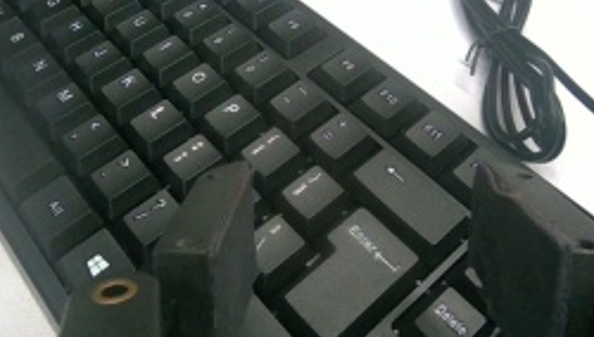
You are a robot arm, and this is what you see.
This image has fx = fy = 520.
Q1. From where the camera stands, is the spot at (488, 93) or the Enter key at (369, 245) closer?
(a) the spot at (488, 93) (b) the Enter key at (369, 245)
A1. b

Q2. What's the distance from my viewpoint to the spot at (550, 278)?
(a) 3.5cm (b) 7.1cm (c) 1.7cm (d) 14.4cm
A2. b

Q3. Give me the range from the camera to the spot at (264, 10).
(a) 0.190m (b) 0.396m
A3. a

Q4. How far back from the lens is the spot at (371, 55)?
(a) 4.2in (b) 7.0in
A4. b

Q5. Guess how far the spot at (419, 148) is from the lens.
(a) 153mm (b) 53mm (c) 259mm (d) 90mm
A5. a

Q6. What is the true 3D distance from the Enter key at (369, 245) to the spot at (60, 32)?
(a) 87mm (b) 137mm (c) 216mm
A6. b

